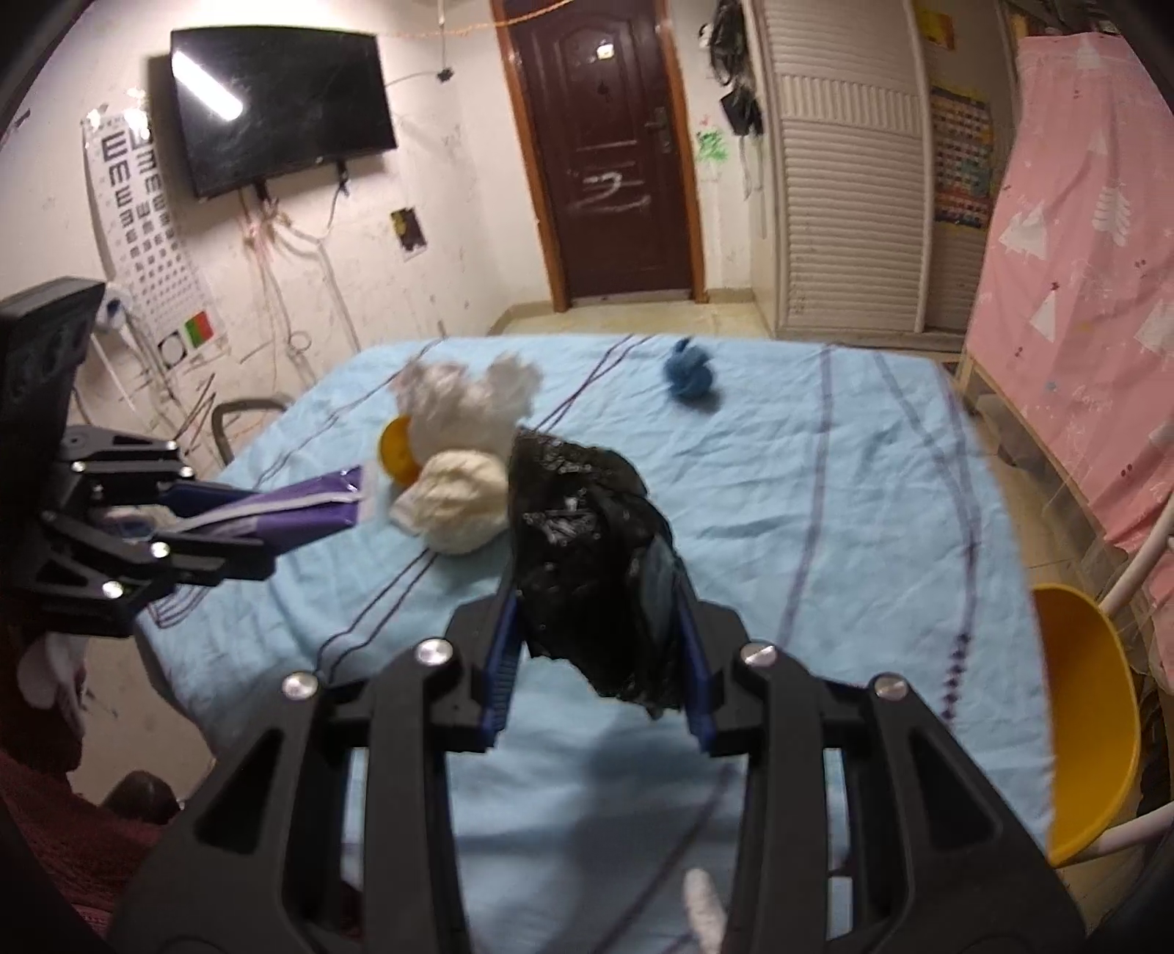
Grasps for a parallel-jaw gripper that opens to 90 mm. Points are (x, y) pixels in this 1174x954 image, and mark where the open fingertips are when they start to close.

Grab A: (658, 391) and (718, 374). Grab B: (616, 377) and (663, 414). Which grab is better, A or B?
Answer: A

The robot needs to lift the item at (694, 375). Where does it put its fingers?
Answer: [[646, 400], [726, 366]]

